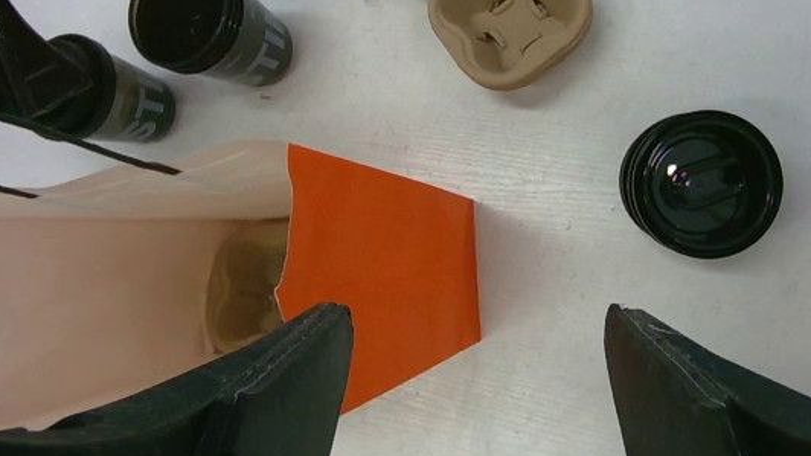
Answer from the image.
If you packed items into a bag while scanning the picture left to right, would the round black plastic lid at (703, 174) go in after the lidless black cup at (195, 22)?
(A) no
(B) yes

(B)

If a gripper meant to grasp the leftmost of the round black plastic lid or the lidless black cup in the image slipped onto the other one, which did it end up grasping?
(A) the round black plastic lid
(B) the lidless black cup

(A)

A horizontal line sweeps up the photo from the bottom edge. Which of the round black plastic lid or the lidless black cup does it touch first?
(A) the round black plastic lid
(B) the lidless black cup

(A)

